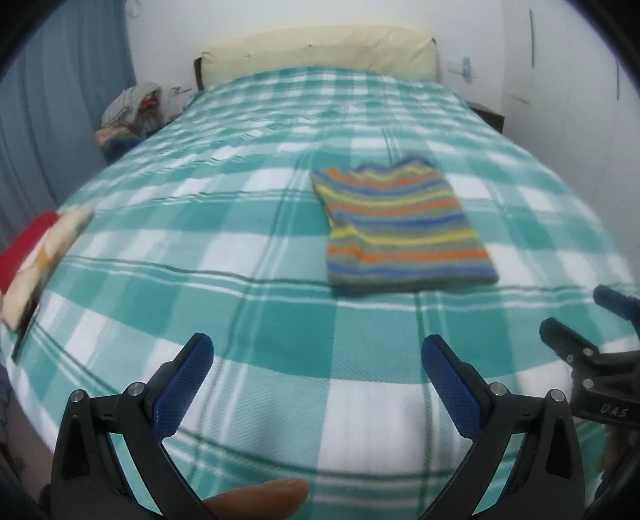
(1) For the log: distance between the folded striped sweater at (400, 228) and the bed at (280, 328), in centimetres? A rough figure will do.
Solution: 18
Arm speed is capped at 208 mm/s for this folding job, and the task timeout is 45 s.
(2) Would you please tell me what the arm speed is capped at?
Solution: The arm speed is capped at 208 mm/s.
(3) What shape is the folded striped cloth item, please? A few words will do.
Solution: Roughly rectangular
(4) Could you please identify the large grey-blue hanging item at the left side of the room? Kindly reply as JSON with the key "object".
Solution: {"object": "curtain"}
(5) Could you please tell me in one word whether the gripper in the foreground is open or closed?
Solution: Open
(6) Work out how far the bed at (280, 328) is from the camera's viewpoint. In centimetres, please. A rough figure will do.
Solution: 22
